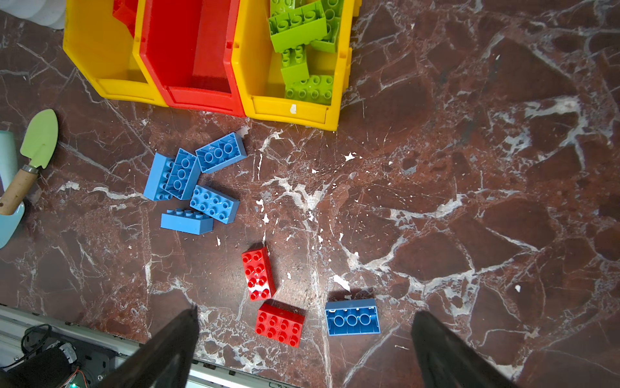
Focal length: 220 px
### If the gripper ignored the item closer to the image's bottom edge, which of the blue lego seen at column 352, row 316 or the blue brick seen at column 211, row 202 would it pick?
the blue brick

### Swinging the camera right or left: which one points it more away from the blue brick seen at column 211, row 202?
right

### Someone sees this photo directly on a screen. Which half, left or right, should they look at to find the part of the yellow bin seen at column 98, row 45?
left

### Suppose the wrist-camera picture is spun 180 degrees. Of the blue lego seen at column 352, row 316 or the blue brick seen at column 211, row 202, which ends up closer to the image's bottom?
the blue brick

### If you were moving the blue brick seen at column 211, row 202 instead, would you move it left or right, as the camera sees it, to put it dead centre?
right

